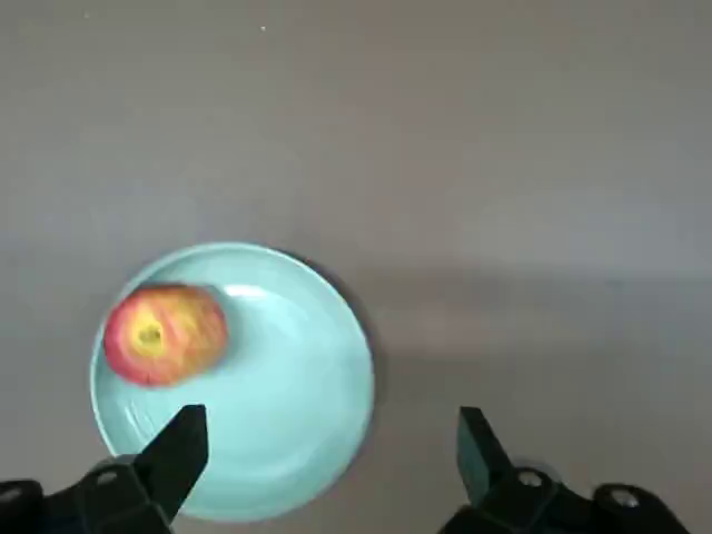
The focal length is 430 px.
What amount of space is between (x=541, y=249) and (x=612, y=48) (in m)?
0.166

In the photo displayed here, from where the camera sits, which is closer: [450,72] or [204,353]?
[204,353]

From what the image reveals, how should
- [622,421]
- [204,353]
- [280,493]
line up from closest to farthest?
[204,353], [280,493], [622,421]

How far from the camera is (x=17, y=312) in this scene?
0.327m

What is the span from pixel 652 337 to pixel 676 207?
105 millimetres

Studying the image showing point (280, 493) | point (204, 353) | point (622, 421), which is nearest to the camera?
point (204, 353)

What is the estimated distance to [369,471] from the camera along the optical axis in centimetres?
33.8

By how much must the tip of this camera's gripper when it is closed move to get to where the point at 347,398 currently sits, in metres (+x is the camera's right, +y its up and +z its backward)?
(0.001, -0.043, -0.166)

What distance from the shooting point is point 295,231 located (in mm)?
331

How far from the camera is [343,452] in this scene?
32.2 centimetres

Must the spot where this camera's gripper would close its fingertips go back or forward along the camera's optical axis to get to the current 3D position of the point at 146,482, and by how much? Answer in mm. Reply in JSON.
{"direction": "back", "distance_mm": 51}

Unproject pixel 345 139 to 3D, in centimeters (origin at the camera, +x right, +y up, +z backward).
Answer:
(-1.0, 10.2, -33.0)

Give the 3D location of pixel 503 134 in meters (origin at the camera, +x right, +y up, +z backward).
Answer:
(0.113, 0.108, -0.333)

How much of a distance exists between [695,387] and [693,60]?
0.259 metres

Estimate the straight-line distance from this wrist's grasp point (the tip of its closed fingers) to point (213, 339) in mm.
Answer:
165

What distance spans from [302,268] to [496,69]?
0.214m

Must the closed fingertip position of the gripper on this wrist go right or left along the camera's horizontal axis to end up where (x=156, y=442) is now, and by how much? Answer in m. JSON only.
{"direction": "left", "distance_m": 0.045}

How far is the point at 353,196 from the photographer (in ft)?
1.087

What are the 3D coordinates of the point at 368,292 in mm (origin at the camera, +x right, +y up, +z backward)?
(8, -14, -334)

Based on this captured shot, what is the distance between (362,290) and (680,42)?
0.315 metres

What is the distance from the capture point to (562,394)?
1.119ft

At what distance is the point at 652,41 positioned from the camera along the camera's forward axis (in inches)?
13.16

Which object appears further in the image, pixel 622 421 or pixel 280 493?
pixel 622 421

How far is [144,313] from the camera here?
271mm

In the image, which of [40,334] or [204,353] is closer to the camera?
[204,353]

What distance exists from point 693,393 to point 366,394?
0.870 feet

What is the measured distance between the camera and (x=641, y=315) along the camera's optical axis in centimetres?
34.1
